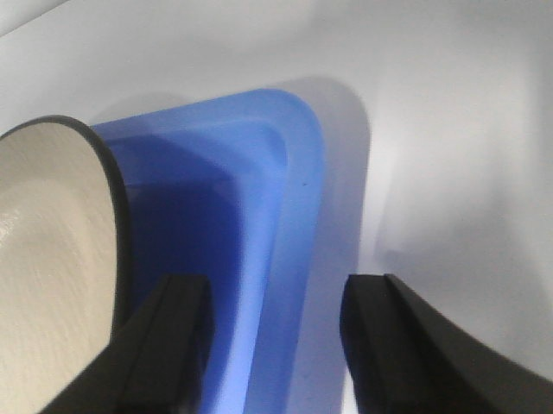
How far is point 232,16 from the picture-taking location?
26.0 centimetres

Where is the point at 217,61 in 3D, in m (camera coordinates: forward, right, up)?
(0.251, -0.034, 0.078)

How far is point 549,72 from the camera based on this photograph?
5.87 inches

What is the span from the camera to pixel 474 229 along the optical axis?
0.14 meters

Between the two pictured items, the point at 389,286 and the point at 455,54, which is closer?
the point at 389,286

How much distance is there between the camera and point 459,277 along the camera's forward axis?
0.14 meters

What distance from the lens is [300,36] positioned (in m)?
0.22

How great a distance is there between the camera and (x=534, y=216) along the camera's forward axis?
136 millimetres

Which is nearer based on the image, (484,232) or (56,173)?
(484,232)

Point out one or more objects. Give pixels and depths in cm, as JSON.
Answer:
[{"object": "disk", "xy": [43, 260], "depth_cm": 21.4}]

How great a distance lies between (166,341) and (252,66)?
0.18 meters

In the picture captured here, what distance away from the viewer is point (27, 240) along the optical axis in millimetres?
225

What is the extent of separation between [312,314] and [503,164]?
0.08 metres

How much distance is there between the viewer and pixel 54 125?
0.20m

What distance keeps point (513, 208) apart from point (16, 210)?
0.768 ft

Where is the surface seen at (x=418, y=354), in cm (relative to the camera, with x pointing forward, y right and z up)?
(8.1, 2.7, -3.0)

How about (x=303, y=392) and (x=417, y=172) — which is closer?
(x=303, y=392)
